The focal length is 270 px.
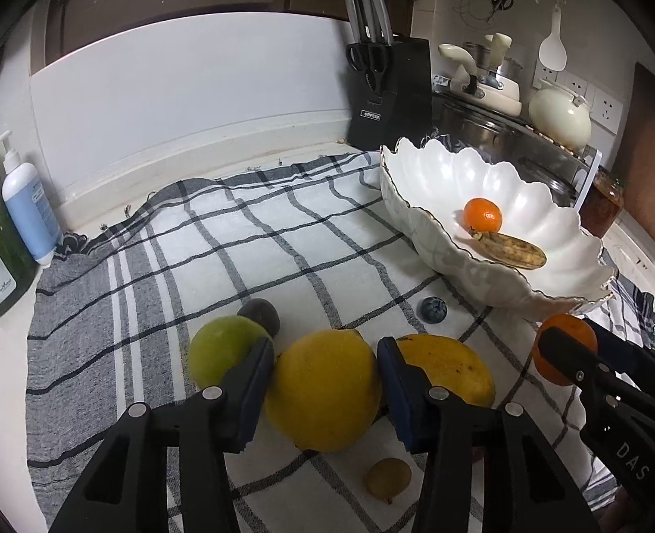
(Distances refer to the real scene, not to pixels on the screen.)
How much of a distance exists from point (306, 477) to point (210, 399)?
0.082 metres

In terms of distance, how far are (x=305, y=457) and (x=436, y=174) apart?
0.335 meters

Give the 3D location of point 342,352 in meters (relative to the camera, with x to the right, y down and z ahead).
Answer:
(0.006, 0.035, 0.105)

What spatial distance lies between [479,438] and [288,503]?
10.2 centimetres

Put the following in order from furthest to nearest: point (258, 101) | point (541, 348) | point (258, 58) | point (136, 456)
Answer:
point (258, 101), point (258, 58), point (541, 348), point (136, 456)

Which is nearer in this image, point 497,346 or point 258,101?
point 497,346

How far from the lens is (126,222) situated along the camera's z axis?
0.241 metres

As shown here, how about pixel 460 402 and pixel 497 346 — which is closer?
pixel 460 402

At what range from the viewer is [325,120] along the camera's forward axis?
0.436 metres

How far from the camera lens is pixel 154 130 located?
27.7 centimetres

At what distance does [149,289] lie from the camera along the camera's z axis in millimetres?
189

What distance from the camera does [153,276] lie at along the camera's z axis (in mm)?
199

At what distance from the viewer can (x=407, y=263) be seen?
231 mm

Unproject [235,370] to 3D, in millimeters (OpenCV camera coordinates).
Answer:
(-34, 38, 88)

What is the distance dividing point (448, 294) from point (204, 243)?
0.742ft

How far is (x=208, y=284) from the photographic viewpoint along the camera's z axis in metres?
0.199

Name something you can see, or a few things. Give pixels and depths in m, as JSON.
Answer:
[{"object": "round yellow fruit", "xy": [324, 390], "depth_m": 0.095}]

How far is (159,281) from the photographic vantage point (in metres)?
0.196
